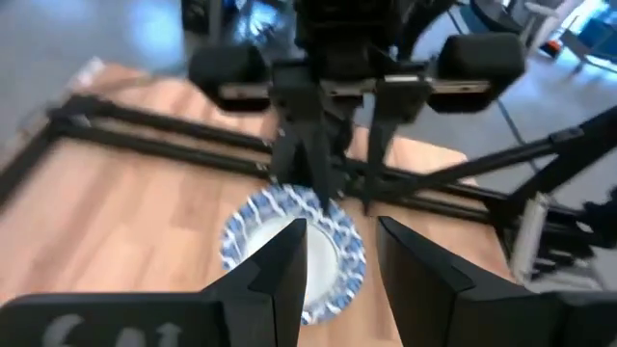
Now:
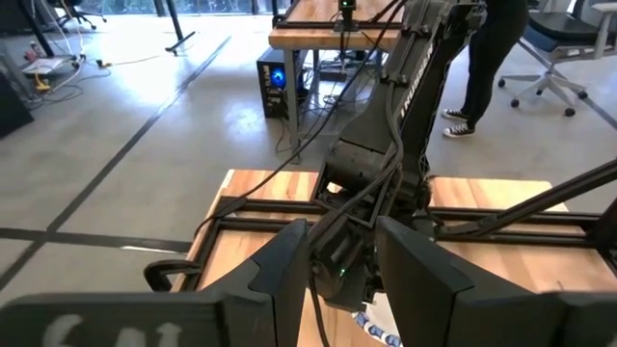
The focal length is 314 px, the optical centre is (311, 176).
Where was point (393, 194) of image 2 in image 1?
moved
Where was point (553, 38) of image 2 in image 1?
[488, 26]
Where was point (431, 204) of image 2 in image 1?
[350, 155]
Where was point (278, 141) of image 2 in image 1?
[194, 59]
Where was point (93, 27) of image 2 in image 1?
out of view
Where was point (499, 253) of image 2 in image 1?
[408, 219]
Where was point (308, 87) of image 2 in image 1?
[239, 5]
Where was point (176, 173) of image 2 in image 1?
[50, 67]
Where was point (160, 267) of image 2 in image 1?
out of view
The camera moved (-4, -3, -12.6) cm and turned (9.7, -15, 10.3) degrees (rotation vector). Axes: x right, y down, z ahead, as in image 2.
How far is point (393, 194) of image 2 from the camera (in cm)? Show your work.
Same point in image 1: it moved, so can't triangulate
Depth by eye: about 31.2 cm
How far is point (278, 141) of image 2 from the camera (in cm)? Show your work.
Same point in image 1: (194, 59)
Lens distortion: small
With the camera's turn undone = (194, 59) rotated by (-9.7, 15, -10.3) degrees = (271, 135)
Parallax in x = 271 - 278 = -7 px, too small to triangulate
Depth by eye: about 236.4 cm
